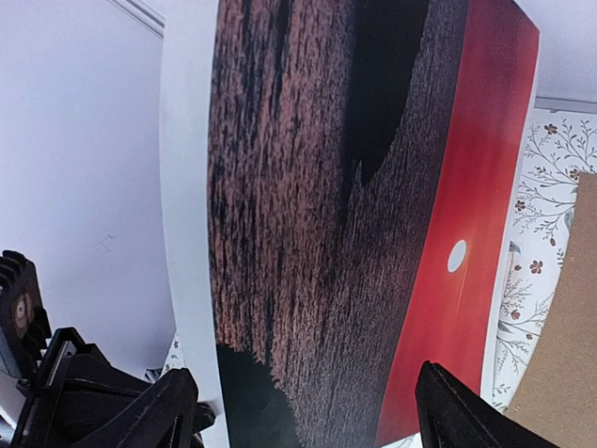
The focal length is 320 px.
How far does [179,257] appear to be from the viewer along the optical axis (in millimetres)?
113

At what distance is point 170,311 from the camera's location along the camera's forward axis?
71.7 cm

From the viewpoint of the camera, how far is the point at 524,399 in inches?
9.91

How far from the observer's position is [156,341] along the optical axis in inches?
27.57

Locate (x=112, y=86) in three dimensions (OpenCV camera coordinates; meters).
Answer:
(-0.373, -0.275, 0.526)

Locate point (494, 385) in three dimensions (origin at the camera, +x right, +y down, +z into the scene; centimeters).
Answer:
(21.8, 18.0, 28.0)

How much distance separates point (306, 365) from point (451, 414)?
4.14 inches

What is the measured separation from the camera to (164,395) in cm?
7.6

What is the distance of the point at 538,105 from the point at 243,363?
48.5 cm

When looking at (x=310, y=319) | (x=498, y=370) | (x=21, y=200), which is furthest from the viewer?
(x=21, y=200)

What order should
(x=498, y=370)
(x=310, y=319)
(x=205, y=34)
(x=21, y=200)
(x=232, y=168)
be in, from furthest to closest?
(x=21, y=200) → (x=498, y=370) → (x=310, y=319) → (x=232, y=168) → (x=205, y=34)

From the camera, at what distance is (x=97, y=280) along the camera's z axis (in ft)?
1.888

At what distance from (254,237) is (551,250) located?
353 mm

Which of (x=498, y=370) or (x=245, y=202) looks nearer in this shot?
(x=245, y=202)

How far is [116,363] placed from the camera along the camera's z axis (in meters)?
0.624

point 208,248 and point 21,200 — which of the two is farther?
point 21,200

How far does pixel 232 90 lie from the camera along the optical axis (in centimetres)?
10.8

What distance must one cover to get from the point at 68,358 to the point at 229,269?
0.378ft

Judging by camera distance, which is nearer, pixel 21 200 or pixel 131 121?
pixel 21 200

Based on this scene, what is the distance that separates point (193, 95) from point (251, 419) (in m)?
0.164

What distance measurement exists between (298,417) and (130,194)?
58.4cm

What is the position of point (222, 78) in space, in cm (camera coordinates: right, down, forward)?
(-2.7, -5.2, 10.5)

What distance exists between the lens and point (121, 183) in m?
0.587
